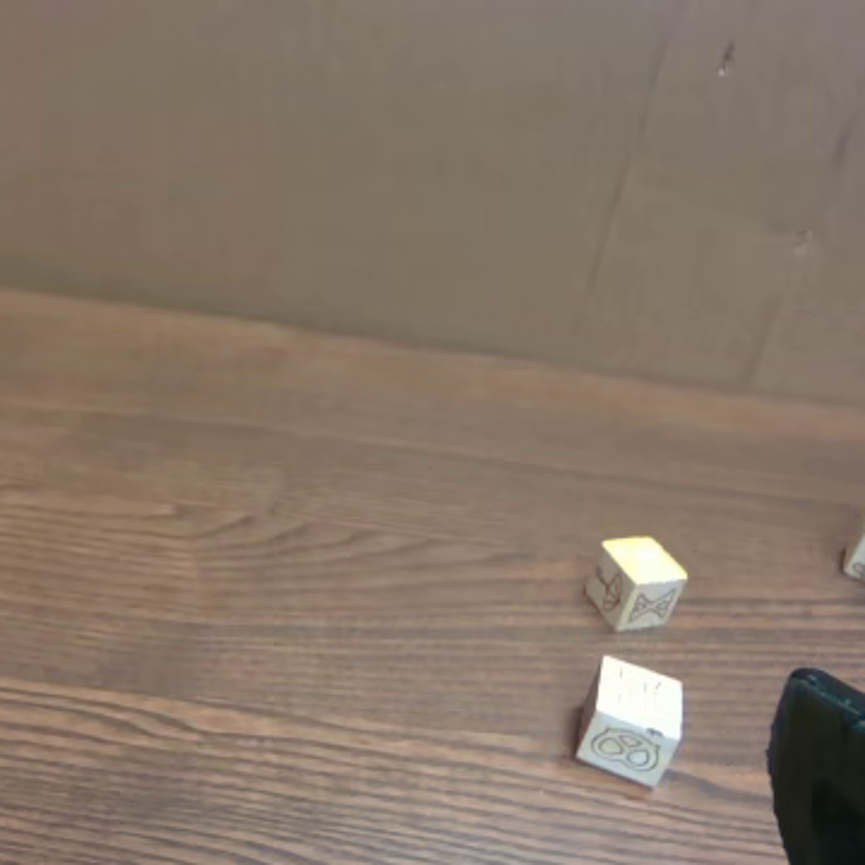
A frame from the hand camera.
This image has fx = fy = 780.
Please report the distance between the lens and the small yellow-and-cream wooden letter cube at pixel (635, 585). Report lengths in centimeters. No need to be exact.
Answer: 35 centimeters
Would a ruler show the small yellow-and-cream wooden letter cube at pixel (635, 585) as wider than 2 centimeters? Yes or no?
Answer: Yes
